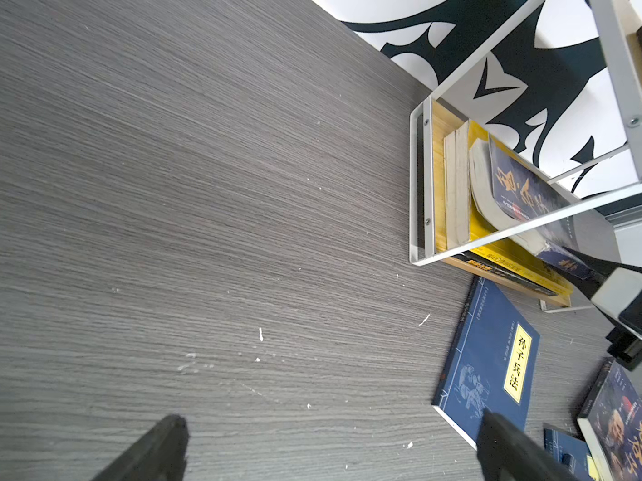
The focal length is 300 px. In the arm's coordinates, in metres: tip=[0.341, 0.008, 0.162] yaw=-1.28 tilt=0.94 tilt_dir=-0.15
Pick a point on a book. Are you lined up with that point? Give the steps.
Book: at (487, 376)
Going straight down, the gripper lands at: (221, 404)
Error right in the image ≈ 0.298 m
Error up in the image ≈ 0.019 m
Image right, in the arm's axes = (cos(yaw), sin(yaw)) = (cos(-1.28), sin(-1.28)) = (0.287, -0.958)
Image up, in the arm's axes = (-sin(yaw), cos(yaw)) = (0.958, 0.287)
Move = error right × image right + error up × image up = 0.298 × (0.287, -0.958) + 0.019 × (0.958, 0.287) = (0.104, -0.280) m
Target = tip + move = (0.341, 0.008) + (0.104, -0.280) = (0.445, -0.272) m
Length of the move = √(0.104² + (-0.280)²) = 0.299 m
Lined up (within 0.02 m)? 0.299 ≥ 0.02, so no
